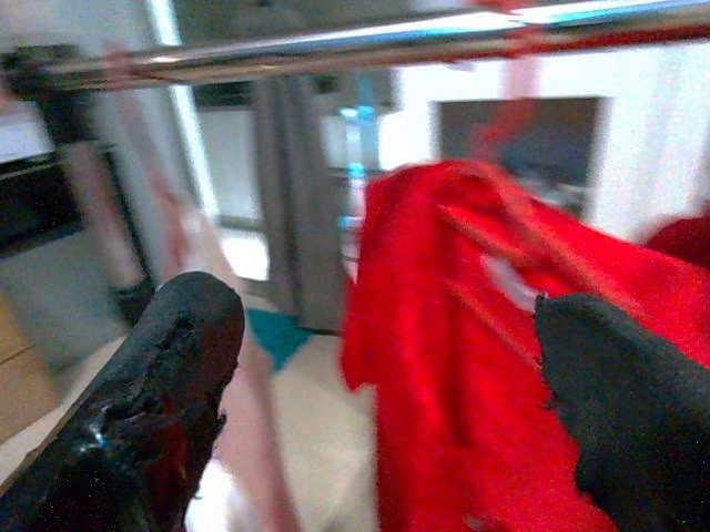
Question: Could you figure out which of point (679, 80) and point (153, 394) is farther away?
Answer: Point (679, 80)

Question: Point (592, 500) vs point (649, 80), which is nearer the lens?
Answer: Point (592, 500)

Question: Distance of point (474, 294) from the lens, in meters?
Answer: 0.279 m

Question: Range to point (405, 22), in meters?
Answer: 0.207 m

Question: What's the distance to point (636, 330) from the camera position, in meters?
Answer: 0.077 m

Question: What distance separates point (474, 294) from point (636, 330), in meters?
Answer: 0.204 m

